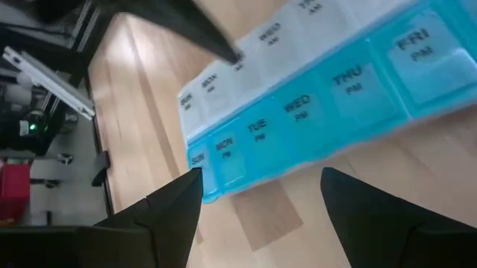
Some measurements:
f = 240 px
Question: Am I to the right of the teal box at (434, 65), meaning I should slide left? Yes or no?
Answer: no

Question: Looking at the image, is the pill organiser at (353, 67) situated on the gripper's left or right?
Answer: right

Question: How far back from the lens is the pill organiser at (353, 67)? Give it in centimeters.
Answer: about 10.9 centimetres

Question: wrist cam: the teal box at (434, 65) above or below the jaws' center line, how far
Give it in centimeters.
Answer: up: 4.9 centimetres

